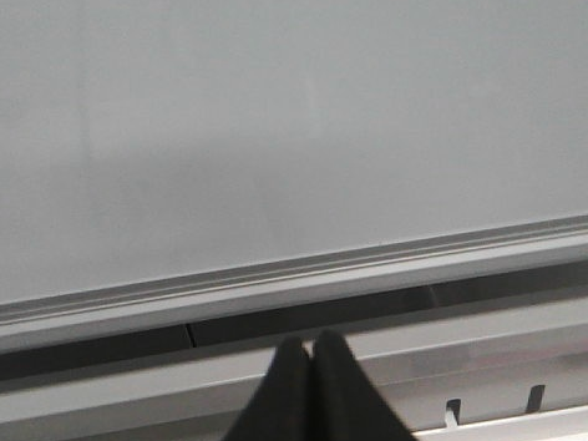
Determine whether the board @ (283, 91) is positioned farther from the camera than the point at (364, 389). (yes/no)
yes

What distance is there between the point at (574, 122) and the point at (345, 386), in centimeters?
~18 cm

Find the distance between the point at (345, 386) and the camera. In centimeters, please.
About 9 cm.

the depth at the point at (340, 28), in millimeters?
Depth: 200 mm.

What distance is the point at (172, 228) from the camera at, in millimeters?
I'd estimate 223 mm.

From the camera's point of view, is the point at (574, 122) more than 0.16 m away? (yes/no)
yes

